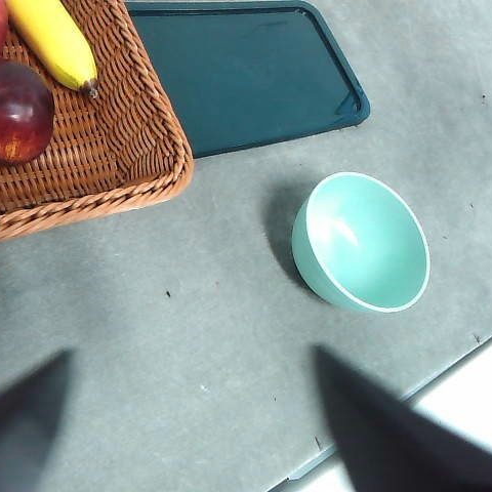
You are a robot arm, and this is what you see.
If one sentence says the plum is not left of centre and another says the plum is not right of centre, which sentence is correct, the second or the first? the second
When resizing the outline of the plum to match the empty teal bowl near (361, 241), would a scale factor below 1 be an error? yes
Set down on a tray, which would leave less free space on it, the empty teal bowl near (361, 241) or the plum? the empty teal bowl
